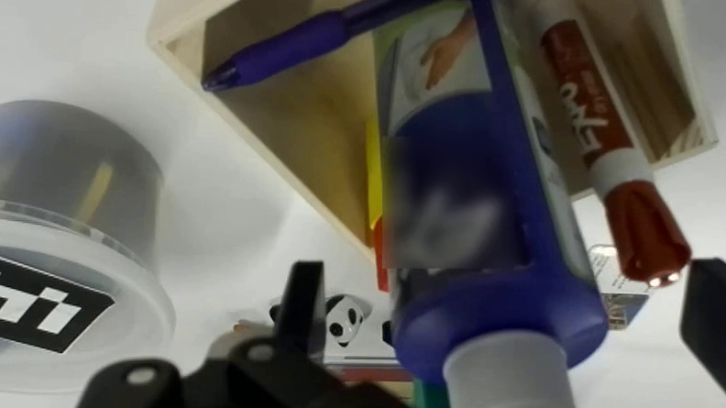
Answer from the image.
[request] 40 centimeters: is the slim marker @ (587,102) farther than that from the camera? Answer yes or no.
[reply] No
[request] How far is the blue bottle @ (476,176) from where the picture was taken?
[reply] 16.3 centimeters
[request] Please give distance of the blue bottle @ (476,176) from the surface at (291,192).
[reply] 16.8 centimeters
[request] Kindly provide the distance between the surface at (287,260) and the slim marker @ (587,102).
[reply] 19.6 centimeters
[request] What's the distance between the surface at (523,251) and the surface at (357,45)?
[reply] 13.4 centimeters
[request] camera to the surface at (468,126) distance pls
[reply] 17.4 centimeters
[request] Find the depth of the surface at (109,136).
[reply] 28.0 centimeters
